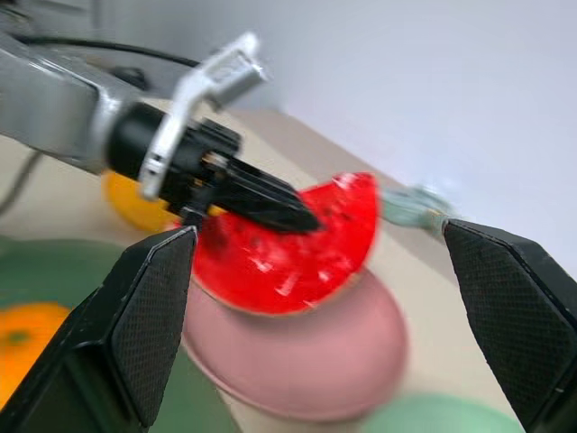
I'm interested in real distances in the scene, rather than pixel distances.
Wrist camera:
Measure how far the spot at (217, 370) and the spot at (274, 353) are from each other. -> 2.0 inches.
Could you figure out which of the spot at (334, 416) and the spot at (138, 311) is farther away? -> The spot at (334, 416).
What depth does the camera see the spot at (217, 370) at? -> 10.1 inches.
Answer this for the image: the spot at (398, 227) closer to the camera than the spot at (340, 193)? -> No.
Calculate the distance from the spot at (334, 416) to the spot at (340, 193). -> 6.2 inches.
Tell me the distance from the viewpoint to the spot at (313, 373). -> 11.0 inches.
